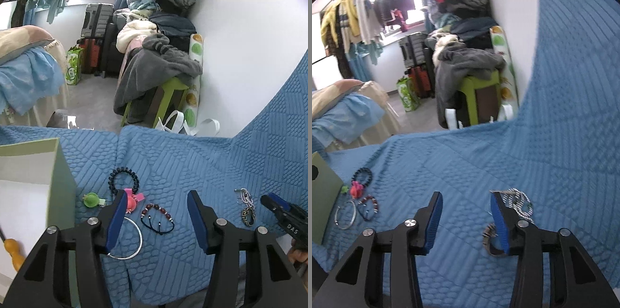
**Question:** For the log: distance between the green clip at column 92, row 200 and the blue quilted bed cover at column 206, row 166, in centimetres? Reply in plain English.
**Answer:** The real-world distance between the green clip at column 92, row 200 and the blue quilted bed cover at column 206, row 166 is approximately 25.9 centimetres.

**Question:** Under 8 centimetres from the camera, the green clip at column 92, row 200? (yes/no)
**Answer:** No.

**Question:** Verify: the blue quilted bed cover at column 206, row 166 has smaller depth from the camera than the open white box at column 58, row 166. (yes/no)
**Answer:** No.

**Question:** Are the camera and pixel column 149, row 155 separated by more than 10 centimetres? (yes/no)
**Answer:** Yes.

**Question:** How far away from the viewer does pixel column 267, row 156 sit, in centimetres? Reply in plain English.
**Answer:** The camera sees pixel column 267, row 156 at a depth of 31.5 centimetres.

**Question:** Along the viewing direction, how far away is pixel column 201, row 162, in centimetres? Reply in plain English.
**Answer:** Relative to the camera, pixel column 201, row 162 sits at a depth of 33.4 centimetres.

